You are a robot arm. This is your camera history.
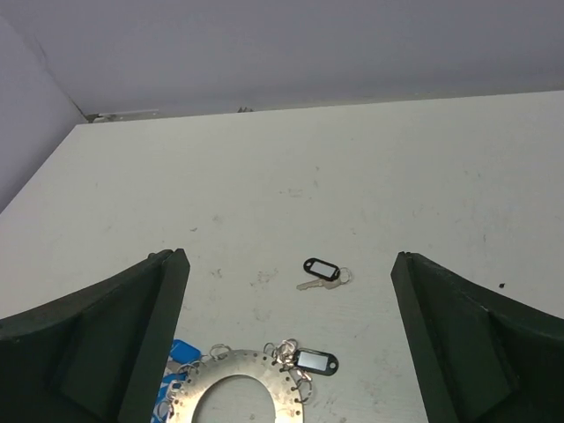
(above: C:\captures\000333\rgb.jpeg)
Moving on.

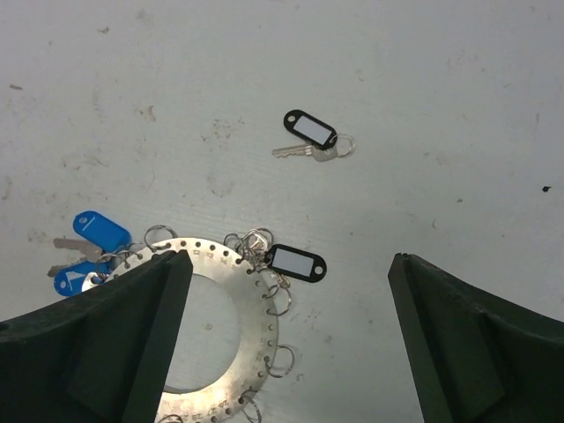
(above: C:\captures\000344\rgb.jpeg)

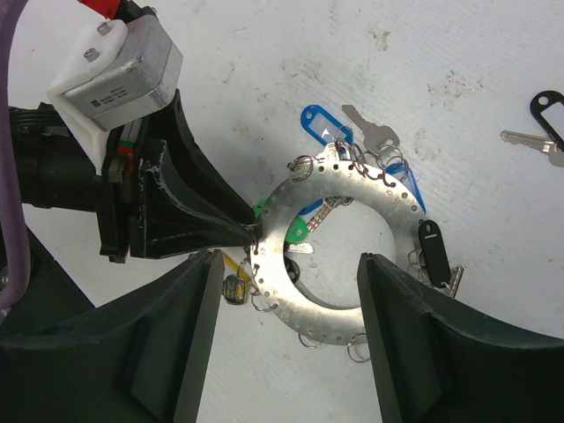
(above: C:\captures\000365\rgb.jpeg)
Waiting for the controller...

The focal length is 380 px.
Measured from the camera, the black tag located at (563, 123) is 25 centimeters away.
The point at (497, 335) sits 6 centimeters from the camera.
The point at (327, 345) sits 30 centimeters from the camera.
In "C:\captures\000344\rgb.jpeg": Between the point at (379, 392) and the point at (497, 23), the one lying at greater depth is the point at (497, 23).
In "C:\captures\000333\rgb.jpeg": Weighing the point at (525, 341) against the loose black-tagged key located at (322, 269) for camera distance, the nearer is the point at (525, 341).
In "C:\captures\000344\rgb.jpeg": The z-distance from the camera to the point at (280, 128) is 32 centimeters.
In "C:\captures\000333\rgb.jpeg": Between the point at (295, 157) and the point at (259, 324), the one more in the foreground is the point at (259, 324).
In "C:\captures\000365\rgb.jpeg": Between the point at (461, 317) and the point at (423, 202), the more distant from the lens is the point at (423, 202).
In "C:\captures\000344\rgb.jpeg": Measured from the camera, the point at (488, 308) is 9 centimeters away.
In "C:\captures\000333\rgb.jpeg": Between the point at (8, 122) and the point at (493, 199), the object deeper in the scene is the point at (8, 122).
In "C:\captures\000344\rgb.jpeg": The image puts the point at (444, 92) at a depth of 32 centimeters.
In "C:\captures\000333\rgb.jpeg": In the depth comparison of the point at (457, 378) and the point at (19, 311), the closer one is the point at (457, 378).
